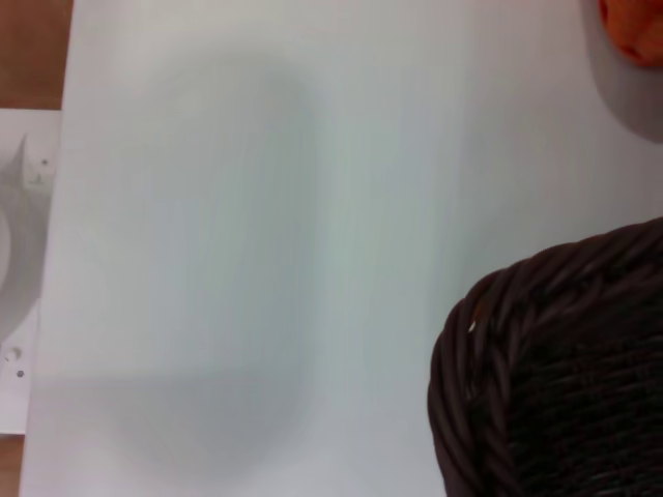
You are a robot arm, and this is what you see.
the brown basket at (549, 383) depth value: 9.6 inches.
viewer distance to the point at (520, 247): 10.3 inches.
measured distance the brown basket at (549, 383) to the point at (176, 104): 7.5 inches.
